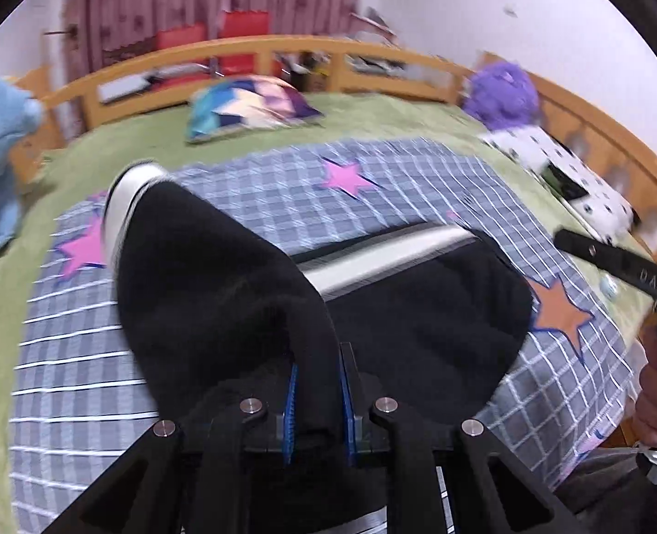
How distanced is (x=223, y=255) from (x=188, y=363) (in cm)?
6.8

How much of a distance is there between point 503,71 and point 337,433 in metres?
1.47

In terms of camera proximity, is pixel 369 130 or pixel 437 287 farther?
pixel 369 130

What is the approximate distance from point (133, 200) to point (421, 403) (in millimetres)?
301

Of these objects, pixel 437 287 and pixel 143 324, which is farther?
pixel 437 287

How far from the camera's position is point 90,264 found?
324mm

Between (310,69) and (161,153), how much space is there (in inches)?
56.73

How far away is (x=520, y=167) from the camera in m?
0.80

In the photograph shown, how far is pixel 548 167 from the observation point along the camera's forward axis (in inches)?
28.54

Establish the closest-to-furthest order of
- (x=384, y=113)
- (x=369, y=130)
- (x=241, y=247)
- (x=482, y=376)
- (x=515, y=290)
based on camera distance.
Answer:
(x=241, y=247) < (x=482, y=376) < (x=515, y=290) < (x=369, y=130) < (x=384, y=113)

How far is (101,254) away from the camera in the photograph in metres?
0.34

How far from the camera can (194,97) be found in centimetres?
71.8

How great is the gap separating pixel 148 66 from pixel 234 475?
1103mm

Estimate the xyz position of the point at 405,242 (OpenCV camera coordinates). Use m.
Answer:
(0.101, -0.033, 0.363)

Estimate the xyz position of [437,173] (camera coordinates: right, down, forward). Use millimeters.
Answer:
(242, -209, 577)

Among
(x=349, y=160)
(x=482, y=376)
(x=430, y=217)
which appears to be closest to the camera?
(x=482, y=376)

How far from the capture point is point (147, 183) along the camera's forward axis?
0.17m

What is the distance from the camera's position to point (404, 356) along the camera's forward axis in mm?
275

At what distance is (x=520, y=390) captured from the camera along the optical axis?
260 millimetres

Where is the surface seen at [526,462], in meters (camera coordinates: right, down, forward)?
(0.223, 0.211, 0.197)

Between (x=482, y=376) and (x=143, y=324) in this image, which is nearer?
(x=143, y=324)

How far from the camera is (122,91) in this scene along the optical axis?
114.7cm

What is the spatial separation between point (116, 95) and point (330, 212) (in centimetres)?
175.2
